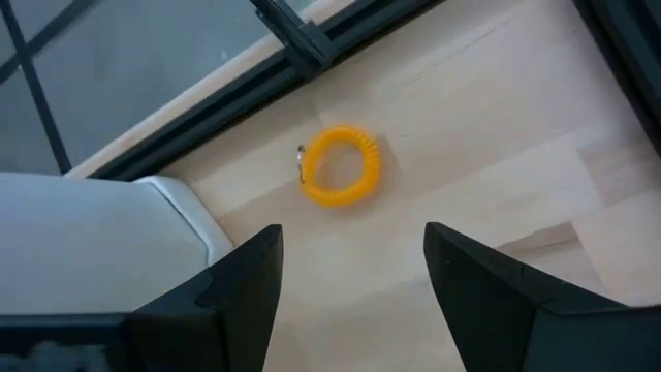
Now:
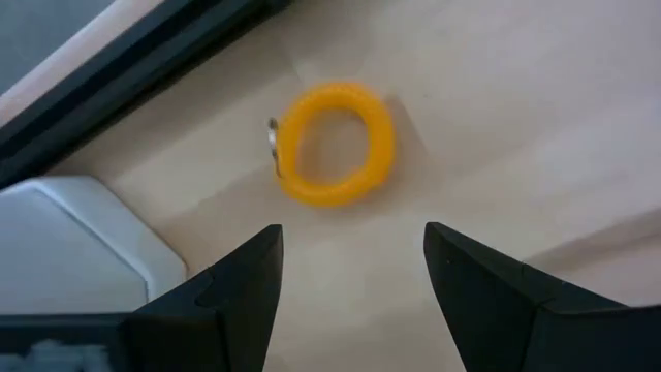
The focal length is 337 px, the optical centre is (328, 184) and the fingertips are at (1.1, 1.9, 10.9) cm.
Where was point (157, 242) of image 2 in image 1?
[216, 227]
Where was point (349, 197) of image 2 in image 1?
[348, 201]
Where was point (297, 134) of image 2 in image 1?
[317, 157]
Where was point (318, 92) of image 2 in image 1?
[331, 130]
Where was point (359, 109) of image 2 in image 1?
[358, 142]
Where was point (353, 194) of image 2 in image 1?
[351, 199]
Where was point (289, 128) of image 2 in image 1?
[311, 152]
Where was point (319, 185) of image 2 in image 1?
[330, 192]
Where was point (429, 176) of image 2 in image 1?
[406, 189]
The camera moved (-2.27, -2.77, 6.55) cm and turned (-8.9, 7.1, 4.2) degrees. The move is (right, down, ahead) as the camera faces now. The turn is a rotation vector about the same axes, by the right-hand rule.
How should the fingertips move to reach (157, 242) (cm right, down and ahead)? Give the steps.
In image 1: (216, 227)
Lens distortion: small
Without the rotation = (216, 227) rotated by (8.9, -7.1, -4.2) degrees = (170, 185)
Disparity in y = 185 − 242 = -57 px
Pixels from centre = 185 − 184 = 1 px
Depth = (focal length × move down − pixels from centre × move ahead) / disparity = (337 × (-2.77) − 1 × 6.55) / (-57) = (-933.49 − 6.55) / (-57) = -940.04 / (-57) = 16.5 cm
Right of the camera = (x − centre x) × depth / focal length = (157 − 328) × 16.5 / 337 = -8.4 cm
Down from the camera = (y − centre y) × depth / focal length = (242 − 184) × 16.5 / 337 = 2.8 cm
From the fingertips = (right, down, depth) − fingertips = (-8.4, 2.8, 16.5) − (1.1, 1.9, 10.9) = (-9.5, 0.9, 5.6) cm
Between the fingers? no
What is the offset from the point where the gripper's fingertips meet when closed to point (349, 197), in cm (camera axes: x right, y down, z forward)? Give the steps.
In image 1: (348, 201)
Lens distortion: small
Without the rotation = (348, 201) rotated by (8.9, -7.1, -4.2) degrees = (305, 149)
Disparity in y = 149 − 197 = -48 px
Pixels from centre = 149 − 184 = -35 px
Depth = (focal length × move down − pixels from centre × move ahead) / disparity = (337 × (-2.77) − (-35) × 6.55) / (-48) = (-933.49 − (-229.25)) / (-48) = -704.24 / (-48) = 14.7 cm
Right of the camera = (x − centre x) × depth / focal length = (349 − 328) × 14.7 / 337 = 0.9 cm
Down from the camera = (y − centre y) × depth / focal length = (197 − 184) × 14.7 / 337 = 0.6 cm
From the fingertips = (right, down, depth) − fingertips = (0.9, 0.6, 14.7) − (1.1, 1.9, 10.9) = (-0.2, -1.3, 3.8) cm
Between the fingers? no
